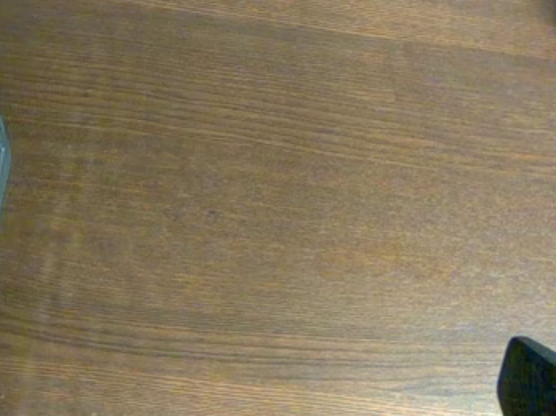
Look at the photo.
depth from camera for the spot at pixel (167, 32)
[m]
Answer: 0.414
distance camera the spot at pixel (282, 282)
[m]
Answer: 0.395
What's the camera's distance to the spot at pixel (261, 178)? [m]
Answer: 0.405
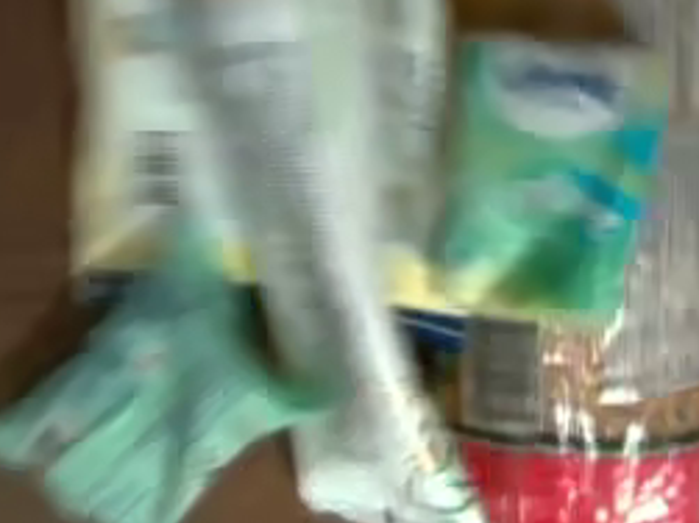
depth from camera for the spot at pixel (226, 385)
[m]
Answer: 0.281
distance camera the spot at pixel (352, 246)
[m]
Answer: 0.252
What's the camera's distance to the spot at pixel (368, 351)? [m]
Answer: 0.262
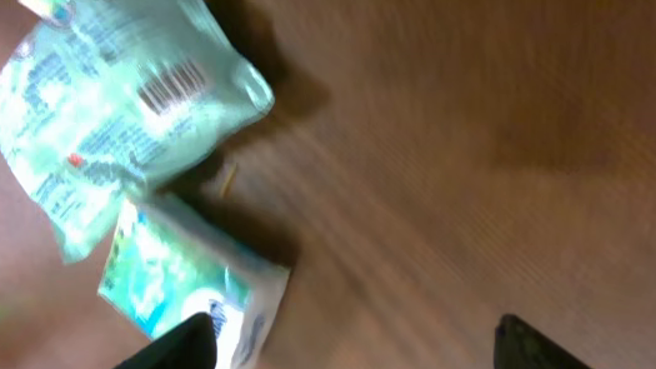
depth from camera for the spot at pixel (425, 249)
[m]
Answer: 0.148
distance camera the spot at pixel (25, 23)
[m]
Answer: 0.234
What's the camera's distance to the spot at pixel (637, 10)? [m]
Answer: 0.114
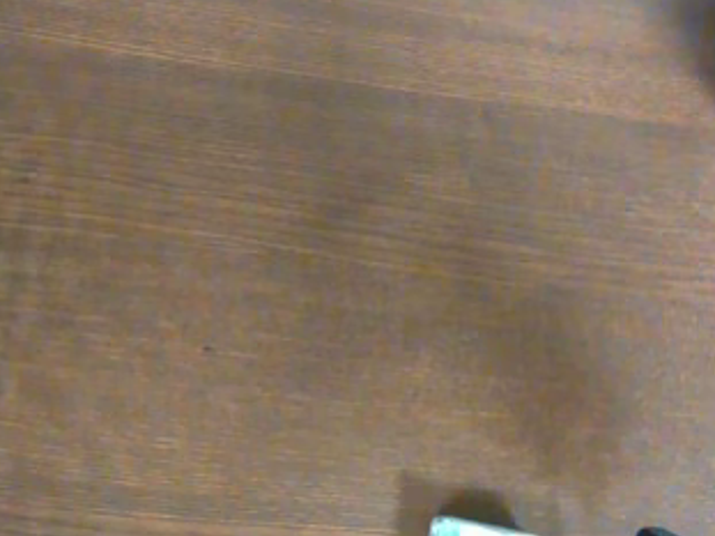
depth from camera for the spot at pixel (529, 281)
[m]
Answer: 0.427
distance camera the spot at pixel (334, 192)
[m]
Answer: 0.422
What's the camera's distance to the spot at pixel (506, 330)? [m]
Answer: 0.419
